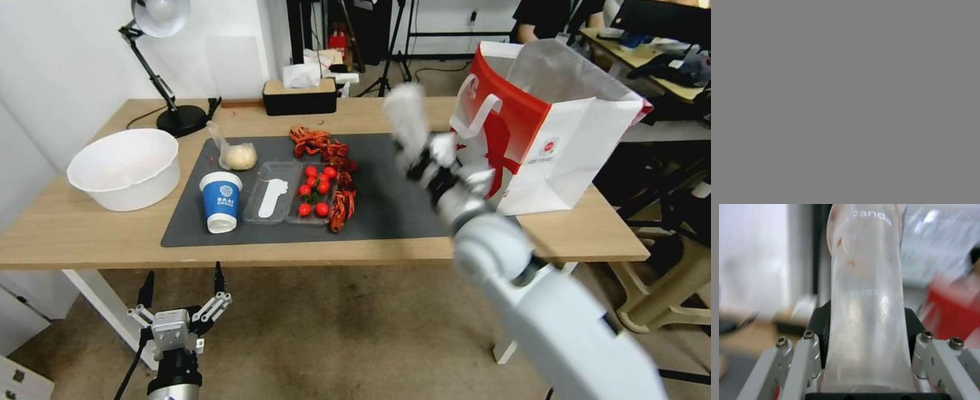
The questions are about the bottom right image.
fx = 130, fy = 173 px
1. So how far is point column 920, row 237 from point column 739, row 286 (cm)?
243 cm
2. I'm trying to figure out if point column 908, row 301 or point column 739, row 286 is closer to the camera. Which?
Point column 739, row 286
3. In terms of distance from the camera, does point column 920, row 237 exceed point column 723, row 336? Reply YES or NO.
YES
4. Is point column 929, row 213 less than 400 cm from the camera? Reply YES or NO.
YES
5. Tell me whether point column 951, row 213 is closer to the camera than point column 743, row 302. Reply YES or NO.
NO
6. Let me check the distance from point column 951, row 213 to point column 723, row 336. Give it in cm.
287 cm
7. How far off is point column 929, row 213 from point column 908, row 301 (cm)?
119 cm
